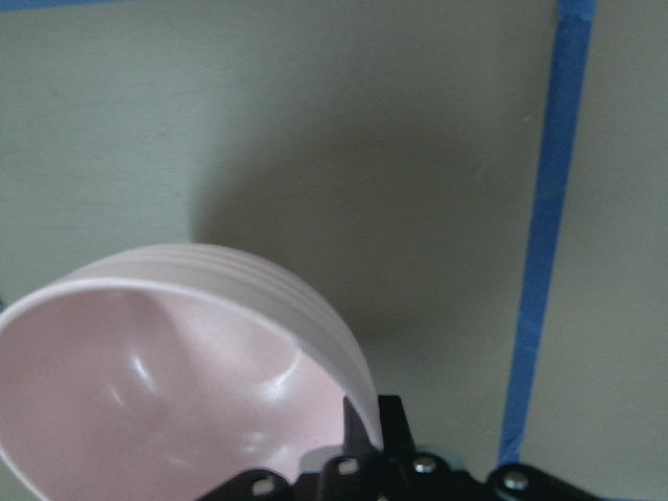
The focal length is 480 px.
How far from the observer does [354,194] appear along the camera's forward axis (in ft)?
0.568

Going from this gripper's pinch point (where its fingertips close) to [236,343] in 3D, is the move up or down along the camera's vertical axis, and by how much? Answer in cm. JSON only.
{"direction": "up", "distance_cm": 2.3}

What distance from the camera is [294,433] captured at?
7.07 inches

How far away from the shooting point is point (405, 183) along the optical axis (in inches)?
6.63

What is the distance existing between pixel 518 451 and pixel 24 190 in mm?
243

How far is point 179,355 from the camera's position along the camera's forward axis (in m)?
0.183

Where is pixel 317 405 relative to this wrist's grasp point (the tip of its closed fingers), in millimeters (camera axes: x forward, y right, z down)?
(15, -19, -2)

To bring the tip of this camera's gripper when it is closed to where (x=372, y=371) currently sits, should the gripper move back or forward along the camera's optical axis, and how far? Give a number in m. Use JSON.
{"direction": "forward", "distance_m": 0.052}

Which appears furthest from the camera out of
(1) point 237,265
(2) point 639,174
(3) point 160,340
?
(3) point 160,340

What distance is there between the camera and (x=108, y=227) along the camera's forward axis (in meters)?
0.196

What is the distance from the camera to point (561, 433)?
0.708ft

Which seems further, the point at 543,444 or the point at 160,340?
the point at 543,444

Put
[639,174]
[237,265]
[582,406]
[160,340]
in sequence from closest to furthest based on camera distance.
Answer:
[237,265] → [639,174] → [160,340] → [582,406]

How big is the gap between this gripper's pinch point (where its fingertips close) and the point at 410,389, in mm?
59

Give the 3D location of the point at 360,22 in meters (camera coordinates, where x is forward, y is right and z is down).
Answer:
(0.146, 0.008, -0.069)

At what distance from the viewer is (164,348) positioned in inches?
7.11

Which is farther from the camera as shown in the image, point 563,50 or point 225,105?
point 225,105

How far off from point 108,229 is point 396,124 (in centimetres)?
12.3

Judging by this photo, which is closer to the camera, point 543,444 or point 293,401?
point 293,401

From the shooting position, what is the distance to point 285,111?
0.162m

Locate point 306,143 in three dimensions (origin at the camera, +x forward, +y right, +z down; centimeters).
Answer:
(16.6, -1.0, -3.7)

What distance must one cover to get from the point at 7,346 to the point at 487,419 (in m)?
0.188

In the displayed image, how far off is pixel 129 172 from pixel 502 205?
13.7cm

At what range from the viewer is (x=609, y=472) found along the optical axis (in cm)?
22.3

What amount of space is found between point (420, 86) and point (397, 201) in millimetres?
40

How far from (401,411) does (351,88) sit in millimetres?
102

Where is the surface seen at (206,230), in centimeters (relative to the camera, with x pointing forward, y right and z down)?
(18.9, -5.0, -0.9)
